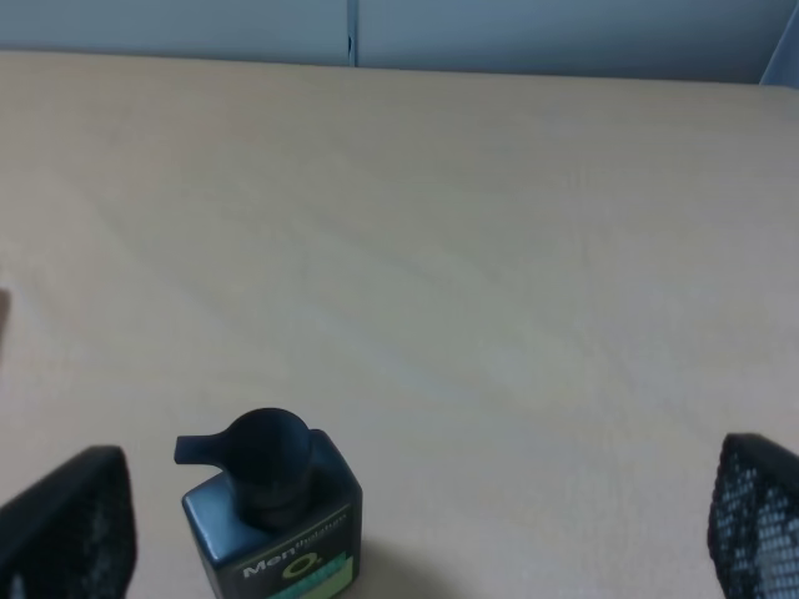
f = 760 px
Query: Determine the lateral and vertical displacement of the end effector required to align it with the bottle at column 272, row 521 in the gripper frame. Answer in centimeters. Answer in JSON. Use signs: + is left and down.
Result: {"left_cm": 4.6, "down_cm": 11.0}
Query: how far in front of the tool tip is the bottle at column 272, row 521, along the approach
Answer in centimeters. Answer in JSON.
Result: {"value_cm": 13.1}
